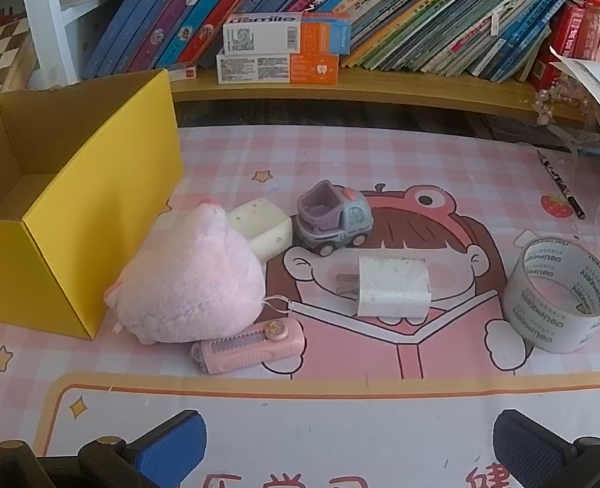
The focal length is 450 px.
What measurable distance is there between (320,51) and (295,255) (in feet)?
0.870

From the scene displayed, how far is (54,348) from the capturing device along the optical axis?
302 millimetres

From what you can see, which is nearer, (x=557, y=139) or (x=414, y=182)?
(x=414, y=182)

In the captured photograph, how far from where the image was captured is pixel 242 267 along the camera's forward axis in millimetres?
269

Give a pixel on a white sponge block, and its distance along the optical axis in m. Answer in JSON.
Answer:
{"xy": [264, 223], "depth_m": 0.349}

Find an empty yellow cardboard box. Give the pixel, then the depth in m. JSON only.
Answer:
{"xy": [63, 244], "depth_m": 0.266}

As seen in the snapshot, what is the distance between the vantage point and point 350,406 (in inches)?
10.42

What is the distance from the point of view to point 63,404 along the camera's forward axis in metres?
0.268

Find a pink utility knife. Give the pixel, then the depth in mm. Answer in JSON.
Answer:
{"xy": [249, 354], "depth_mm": 282}

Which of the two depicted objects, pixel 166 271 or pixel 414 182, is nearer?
pixel 166 271

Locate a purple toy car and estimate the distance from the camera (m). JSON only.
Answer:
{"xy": [336, 217], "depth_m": 0.344}

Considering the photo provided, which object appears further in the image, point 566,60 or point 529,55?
point 529,55

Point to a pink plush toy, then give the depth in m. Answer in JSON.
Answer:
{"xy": [195, 286], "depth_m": 0.254}

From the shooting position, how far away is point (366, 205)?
1.162 ft

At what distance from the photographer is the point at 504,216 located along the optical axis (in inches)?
15.67

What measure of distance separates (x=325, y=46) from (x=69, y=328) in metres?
0.394

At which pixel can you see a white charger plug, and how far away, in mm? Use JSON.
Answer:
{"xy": [393, 286], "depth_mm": 302}

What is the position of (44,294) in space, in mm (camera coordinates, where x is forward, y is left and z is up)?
(274, 178, -29)

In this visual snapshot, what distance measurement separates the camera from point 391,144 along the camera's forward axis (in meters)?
0.488

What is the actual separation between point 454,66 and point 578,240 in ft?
0.948

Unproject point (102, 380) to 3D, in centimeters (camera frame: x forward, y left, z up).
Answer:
(28.2, 14.1, -9.1)

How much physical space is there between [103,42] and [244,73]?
0.729 feet

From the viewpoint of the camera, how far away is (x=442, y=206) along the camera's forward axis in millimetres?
407
